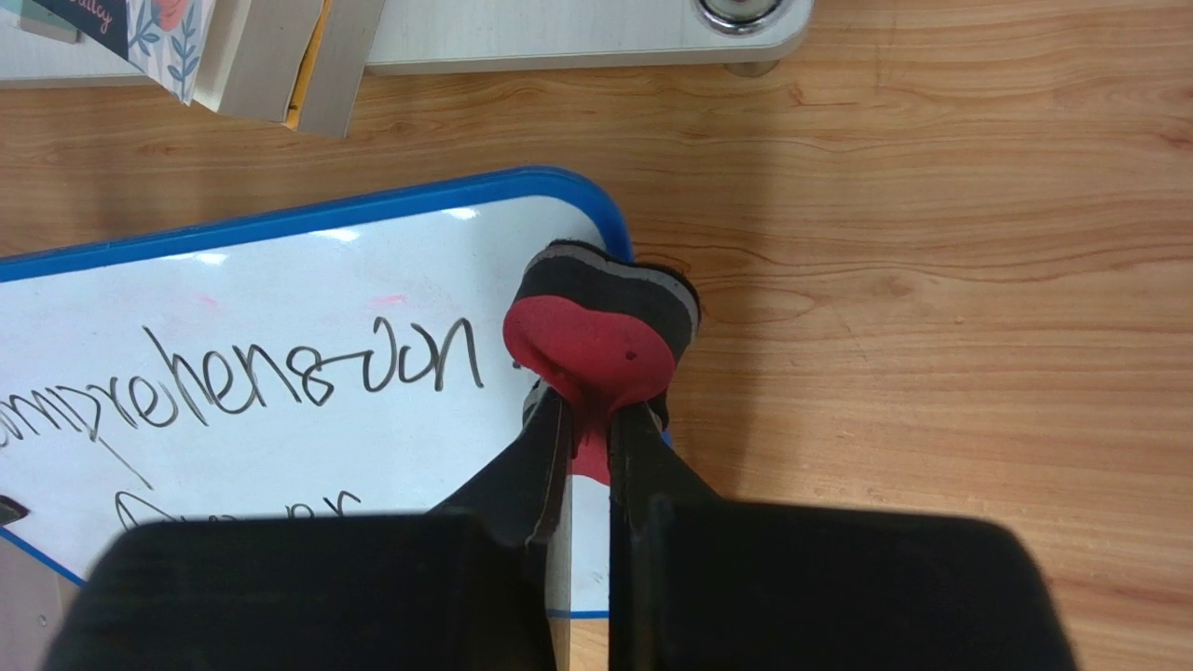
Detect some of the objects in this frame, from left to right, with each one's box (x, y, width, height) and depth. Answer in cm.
- book: [194, 0, 129, 123], 17.4 cm
- book: [284, 0, 101, 137], 19.8 cm

